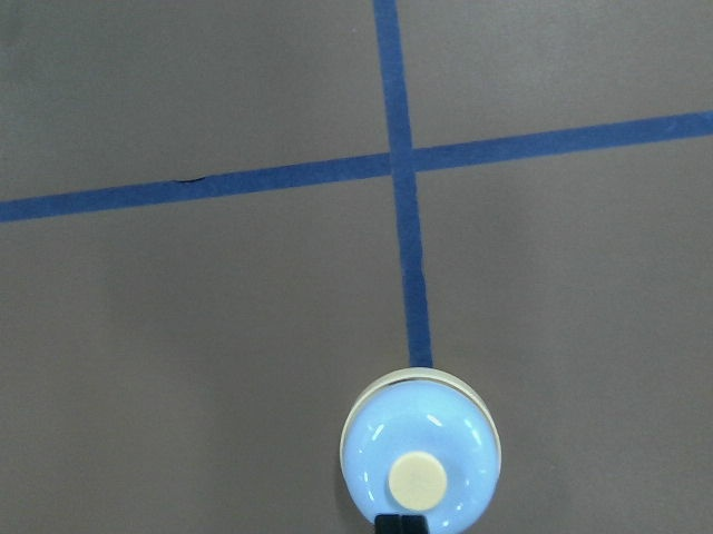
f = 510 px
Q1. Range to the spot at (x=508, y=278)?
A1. 21.6 cm.

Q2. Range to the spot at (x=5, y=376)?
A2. 24.0 cm.

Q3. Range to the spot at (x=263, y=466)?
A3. 22.7 cm.

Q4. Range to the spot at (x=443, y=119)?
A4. 21.8 cm.

